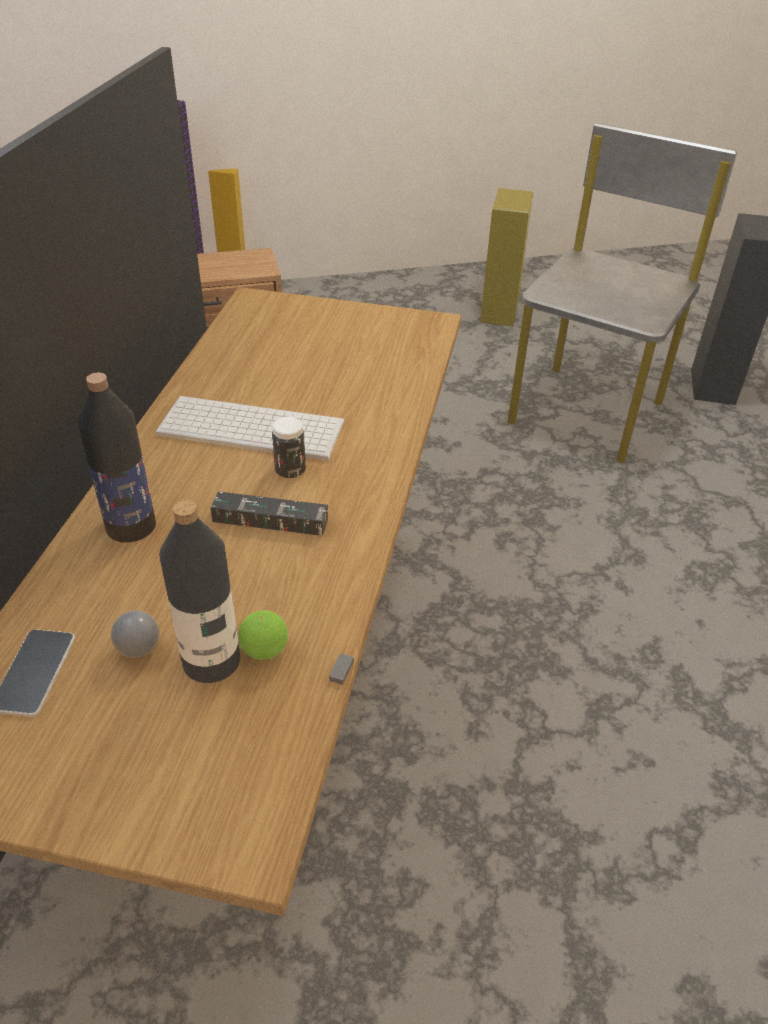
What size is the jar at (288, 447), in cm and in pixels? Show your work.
Physical span ≈ 11.5 cm
Opposite edges: (287, 417), (290, 477)
Span in pixels = √((290 − 287)² + (477 − 417)²) = 60 px
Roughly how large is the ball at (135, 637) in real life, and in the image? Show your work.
Physical span ≈ 7.0 cm
Opposite edges: (135, 610), (135, 657)
Span in pixels = 657 − 610 = 47 px
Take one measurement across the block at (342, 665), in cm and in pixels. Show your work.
Physical span ≈ 4.6 cm
Opposite edges: (335, 681), (348, 655)
Span in pixels = √((348 − 335)² + (681 − 655)²) = 29 px
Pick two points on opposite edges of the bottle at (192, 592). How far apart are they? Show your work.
Physical span ≈ 8.3 cm
Opposite edges: (168, 597), (229, 585)
Span in pixels = √((229 − 168)² + (597 − 585)²) = 62 px
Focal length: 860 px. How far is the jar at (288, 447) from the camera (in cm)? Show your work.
Distance from the camera = focal length × physical span / span in pixels = 860 × 11.5 / 60 = 164.8 cm
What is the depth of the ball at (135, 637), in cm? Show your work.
Distance from the camera = focal length × physical span / span in pixels = 860 × 7.0 / 47 = 128.1 cm
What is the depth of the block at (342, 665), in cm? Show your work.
Distance from the camera = focal length × physical span / span in pixels = 860 × 4.6 / 29 = 136.4 cm
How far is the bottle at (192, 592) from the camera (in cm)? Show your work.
Distance from the camera = focal length × physical span / span in pixels = 860 × 8.3 / 62 = 115.1 cm
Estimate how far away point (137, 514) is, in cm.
148.1
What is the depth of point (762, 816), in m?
1.829
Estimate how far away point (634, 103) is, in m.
3.470
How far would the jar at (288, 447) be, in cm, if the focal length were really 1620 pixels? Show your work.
Distance from the camera = focal length × physical span / span in pixels = 1620 × 11.5 / 60 = 310.5 cm
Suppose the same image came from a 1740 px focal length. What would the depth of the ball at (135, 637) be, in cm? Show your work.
Distance from the camera = focal length × physical span / span in pixels = 1740 × 7.0 / 47 = 259.1 cm
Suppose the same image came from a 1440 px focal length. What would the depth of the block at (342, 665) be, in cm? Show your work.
Distance from the camera = focal length × physical span / span in pixels = 1440 × 4.6 / 29 = 228.4 cm
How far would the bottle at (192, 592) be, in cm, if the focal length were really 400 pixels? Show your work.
Distance from the camera = focal length × physical span / span in pixels = 400 × 8.3 / 62 = 53.5 cm
